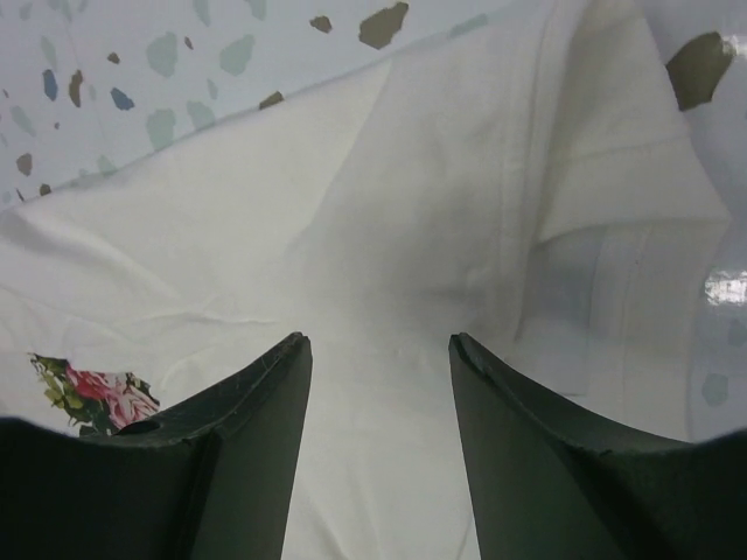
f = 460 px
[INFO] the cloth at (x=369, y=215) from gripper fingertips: 5 cm
